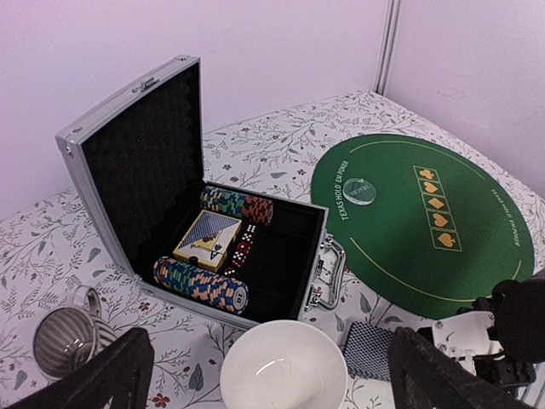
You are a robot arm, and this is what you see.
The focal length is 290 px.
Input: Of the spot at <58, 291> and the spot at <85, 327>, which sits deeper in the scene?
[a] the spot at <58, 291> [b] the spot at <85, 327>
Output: a
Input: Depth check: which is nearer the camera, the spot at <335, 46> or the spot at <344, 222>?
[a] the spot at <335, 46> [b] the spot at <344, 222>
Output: b
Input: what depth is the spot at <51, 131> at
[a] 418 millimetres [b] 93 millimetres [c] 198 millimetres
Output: a
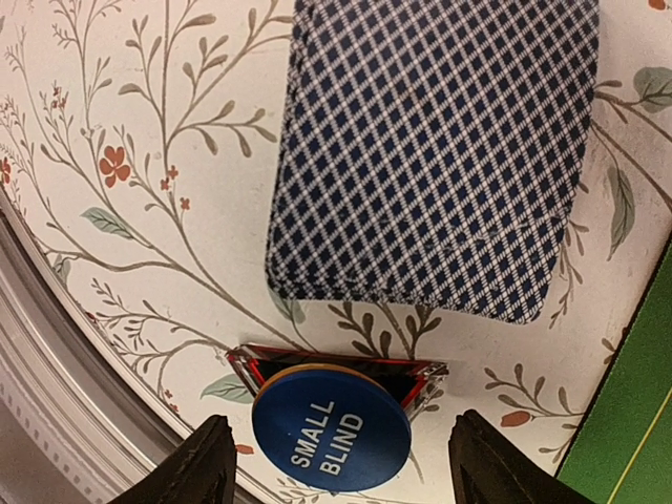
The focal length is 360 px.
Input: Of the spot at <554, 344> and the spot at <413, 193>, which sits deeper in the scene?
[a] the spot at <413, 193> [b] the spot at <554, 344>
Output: b
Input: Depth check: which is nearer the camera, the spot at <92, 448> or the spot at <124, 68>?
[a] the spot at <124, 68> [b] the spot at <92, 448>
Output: a
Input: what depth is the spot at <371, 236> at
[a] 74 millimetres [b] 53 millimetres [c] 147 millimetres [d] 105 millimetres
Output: a
